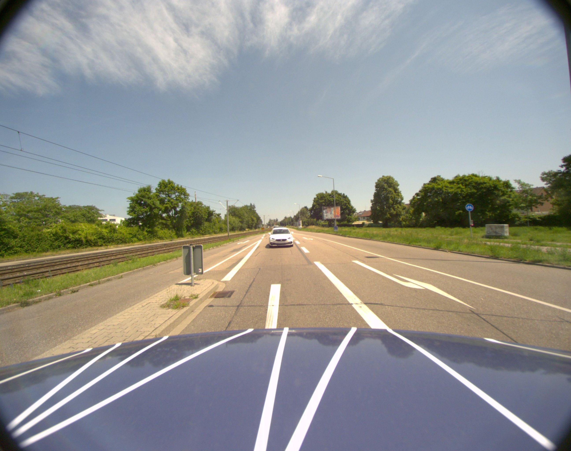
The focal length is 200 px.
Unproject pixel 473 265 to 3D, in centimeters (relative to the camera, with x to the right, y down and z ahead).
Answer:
(710, 145, 762)

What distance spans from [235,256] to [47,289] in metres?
7.40

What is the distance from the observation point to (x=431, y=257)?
31.7ft

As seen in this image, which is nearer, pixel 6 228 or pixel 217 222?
pixel 6 228

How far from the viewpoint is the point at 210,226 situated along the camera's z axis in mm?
55026

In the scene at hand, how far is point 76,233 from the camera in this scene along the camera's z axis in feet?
70.5

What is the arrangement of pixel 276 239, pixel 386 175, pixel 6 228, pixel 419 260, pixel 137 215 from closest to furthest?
pixel 419 260
pixel 276 239
pixel 6 228
pixel 137 215
pixel 386 175

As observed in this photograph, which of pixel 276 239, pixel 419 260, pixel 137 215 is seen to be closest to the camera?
pixel 419 260

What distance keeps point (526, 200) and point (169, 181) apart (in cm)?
5666

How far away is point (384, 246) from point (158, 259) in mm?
14461

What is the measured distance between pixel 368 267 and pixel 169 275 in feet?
25.8

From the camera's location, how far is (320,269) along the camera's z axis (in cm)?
757

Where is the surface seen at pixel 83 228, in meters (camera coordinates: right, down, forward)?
(-22.45, 0.14, 22.18)

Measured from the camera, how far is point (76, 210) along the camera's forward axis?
236ft

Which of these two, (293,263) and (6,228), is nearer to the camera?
(293,263)

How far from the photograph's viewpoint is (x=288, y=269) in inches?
299

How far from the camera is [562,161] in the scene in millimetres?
25094

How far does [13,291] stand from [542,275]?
16.0 meters

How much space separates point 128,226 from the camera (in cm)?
3019

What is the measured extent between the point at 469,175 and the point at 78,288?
51.9 meters

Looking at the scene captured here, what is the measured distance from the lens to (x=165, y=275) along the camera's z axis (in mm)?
8071

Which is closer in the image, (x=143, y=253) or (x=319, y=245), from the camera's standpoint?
(x=319, y=245)

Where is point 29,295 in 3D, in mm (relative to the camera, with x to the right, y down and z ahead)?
(-7299, 1911, 5686)
